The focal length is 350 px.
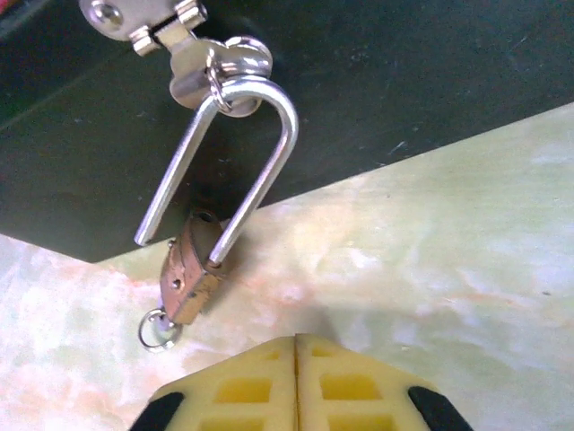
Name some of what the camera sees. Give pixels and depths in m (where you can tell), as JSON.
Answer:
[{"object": "box", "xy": [404, 81], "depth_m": 0.084}, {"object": "padlock", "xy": [190, 264], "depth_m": 0.106}, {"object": "small ring", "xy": [157, 329]}, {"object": "table", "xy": [421, 260], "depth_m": 0.096}, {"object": "silver clasp", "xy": [193, 58], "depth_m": 0.069}]

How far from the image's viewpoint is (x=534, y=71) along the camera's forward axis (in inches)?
3.32

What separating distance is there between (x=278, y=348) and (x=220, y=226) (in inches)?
2.09

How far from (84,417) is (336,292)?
0.346ft

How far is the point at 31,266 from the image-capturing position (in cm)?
18.4

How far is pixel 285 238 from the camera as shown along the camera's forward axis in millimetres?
119

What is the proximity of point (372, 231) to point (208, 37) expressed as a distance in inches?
2.70

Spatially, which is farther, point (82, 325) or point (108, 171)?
point (82, 325)

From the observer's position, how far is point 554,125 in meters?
0.095

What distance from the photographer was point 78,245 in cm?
14.0

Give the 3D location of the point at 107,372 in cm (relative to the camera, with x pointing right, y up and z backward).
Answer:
(-6.9, -5.9, -13.1)

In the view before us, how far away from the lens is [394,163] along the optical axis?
112mm

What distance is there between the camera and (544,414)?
0.238 feet

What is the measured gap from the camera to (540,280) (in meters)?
0.082

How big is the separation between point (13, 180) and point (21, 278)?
11.3cm

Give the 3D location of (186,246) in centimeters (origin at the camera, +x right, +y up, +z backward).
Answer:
(-3.2, -1.0, -11.0)

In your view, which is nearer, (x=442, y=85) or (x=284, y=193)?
(x=442, y=85)

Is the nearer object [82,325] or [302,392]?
[302,392]
